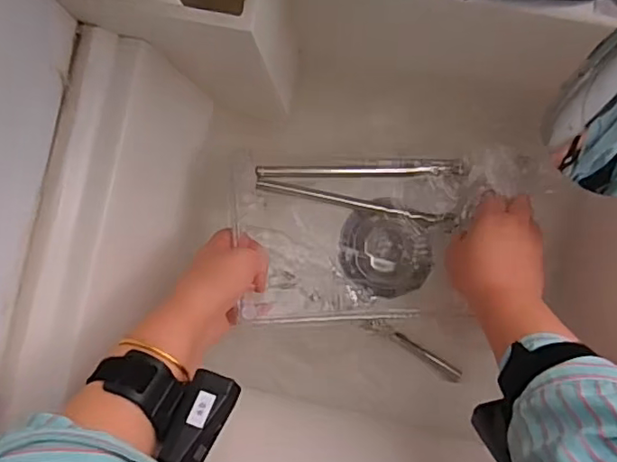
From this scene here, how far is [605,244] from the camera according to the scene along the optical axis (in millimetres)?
573

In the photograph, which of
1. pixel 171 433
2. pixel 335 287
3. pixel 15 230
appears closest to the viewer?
pixel 171 433

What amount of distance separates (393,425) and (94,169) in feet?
1.355

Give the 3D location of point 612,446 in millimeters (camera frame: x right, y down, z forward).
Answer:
(177, 126, 337)

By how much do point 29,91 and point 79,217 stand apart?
0.105 m

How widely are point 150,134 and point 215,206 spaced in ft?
0.508

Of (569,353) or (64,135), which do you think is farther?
(64,135)

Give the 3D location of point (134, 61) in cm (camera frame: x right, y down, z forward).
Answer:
(-14.3, -13.9, 47.4)

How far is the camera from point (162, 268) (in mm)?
601

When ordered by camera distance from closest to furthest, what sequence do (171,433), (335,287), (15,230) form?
(171,433) < (15,230) < (335,287)

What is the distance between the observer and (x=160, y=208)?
57.1 cm

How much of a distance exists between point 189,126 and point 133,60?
4.78 inches

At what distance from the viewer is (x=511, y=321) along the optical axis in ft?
1.532

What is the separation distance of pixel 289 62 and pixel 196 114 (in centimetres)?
11.2

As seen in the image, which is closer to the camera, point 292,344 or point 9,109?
point 9,109

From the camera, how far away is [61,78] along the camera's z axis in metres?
0.457

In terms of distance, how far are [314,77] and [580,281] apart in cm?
35.1

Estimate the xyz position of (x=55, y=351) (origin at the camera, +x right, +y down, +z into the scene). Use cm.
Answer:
(-20.7, 9.9, 47.3)

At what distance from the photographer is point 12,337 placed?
0.461 m

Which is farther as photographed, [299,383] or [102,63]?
[299,383]

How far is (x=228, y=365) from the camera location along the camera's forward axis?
0.642m

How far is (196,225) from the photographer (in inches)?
25.34

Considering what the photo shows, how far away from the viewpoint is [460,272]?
53.8 centimetres
